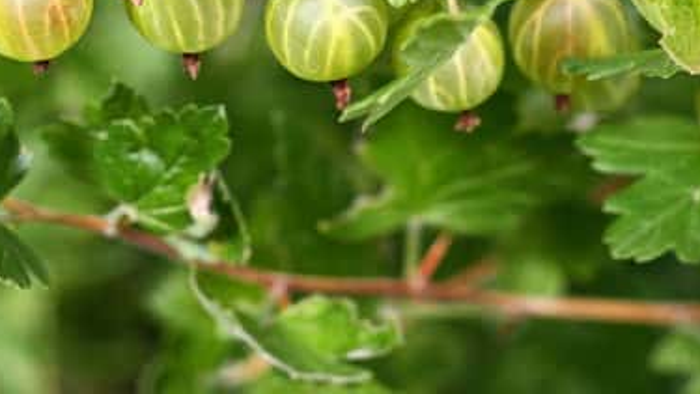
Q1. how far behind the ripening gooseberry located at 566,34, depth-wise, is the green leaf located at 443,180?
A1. ~4.9 cm

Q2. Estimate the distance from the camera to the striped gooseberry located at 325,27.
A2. ~24.9 cm

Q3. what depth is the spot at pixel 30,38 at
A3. ~24.8 cm

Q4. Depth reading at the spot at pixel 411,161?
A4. ~31.7 cm

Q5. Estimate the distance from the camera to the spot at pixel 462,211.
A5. ~32.0 cm

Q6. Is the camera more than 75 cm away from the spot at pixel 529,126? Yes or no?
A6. no

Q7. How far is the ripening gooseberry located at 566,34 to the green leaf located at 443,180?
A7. ~5.6 cm

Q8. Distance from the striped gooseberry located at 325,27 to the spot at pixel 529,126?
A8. ~7.5 cm

